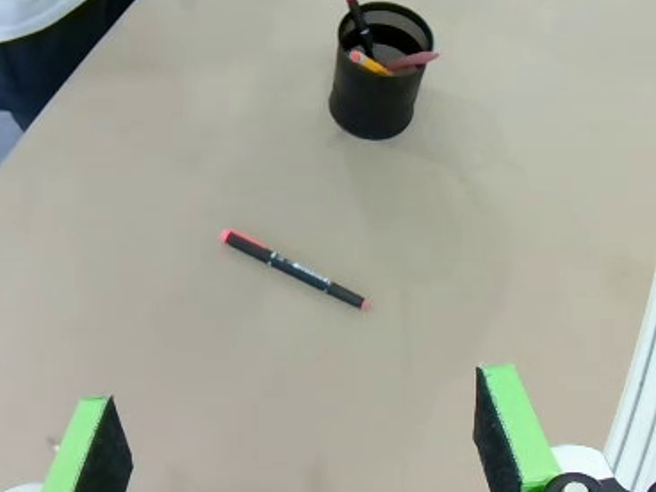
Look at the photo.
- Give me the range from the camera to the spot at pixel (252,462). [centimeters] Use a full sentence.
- The depth of the spot at pixel (252,462) is 48.1 cm.
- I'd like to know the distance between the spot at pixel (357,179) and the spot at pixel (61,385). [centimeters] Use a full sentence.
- The real-world distance between the spot at pixel (357,179) and the spot at pixel (61,385) is approximately 31.5 cm.
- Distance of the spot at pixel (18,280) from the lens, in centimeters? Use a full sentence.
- The spot at pixel (18,280) has a depth from the camera of 52.3 cm.
